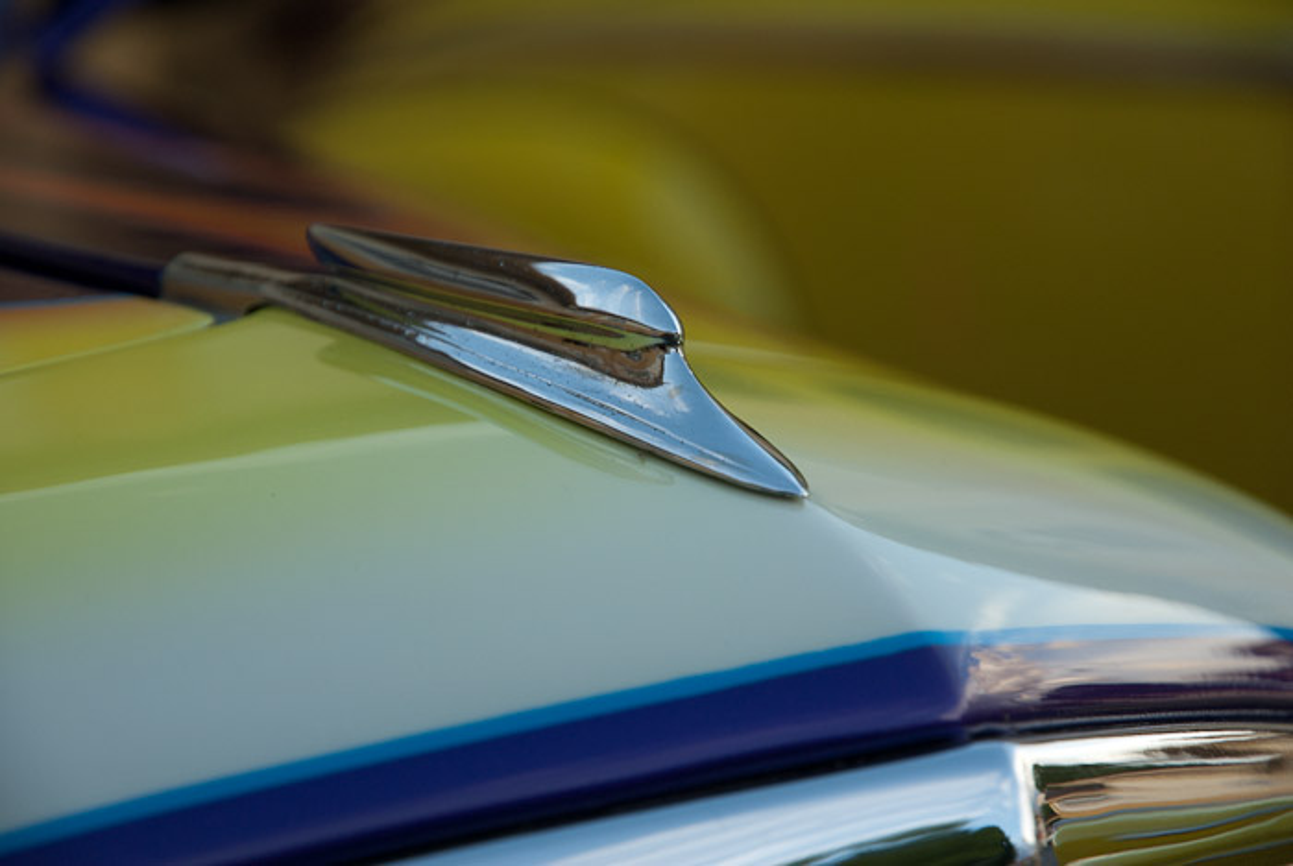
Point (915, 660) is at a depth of 808 mm.
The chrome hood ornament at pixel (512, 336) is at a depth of 921 mm.
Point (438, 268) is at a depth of 967 mm.
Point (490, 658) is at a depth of 783 mm.
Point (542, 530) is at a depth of 819 mm.
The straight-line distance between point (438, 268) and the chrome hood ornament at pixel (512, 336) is 67 mm.
